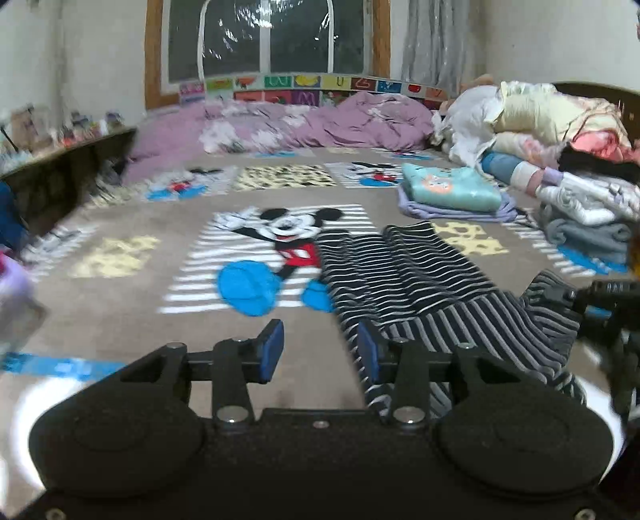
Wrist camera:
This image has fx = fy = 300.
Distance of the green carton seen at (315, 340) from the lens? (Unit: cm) No green carton in this image
Which is at less depth: pixel (412, 157) or pixel (246, 461)? pixel (246, 461)
Give a pixel on a striped garment, and its distance along the optical axis in cm. (420, 276), 33.7 centimetres
